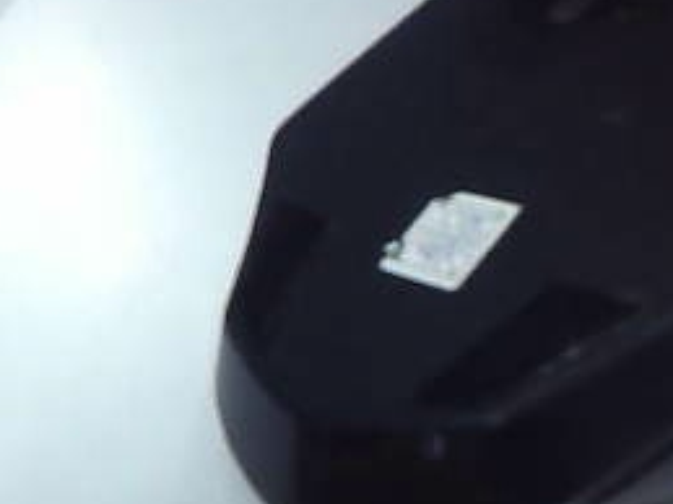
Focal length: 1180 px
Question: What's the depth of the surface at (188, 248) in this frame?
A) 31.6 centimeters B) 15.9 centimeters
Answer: B)

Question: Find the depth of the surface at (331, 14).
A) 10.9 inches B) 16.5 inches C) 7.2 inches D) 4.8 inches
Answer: C)

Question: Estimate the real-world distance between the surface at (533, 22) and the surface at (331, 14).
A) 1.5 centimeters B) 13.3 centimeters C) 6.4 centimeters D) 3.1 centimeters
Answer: C)

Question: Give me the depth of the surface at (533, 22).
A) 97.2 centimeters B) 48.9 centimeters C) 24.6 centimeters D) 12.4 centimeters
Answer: D)

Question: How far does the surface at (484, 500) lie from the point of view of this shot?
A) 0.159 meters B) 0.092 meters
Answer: B)

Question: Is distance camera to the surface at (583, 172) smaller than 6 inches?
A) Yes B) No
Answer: A)

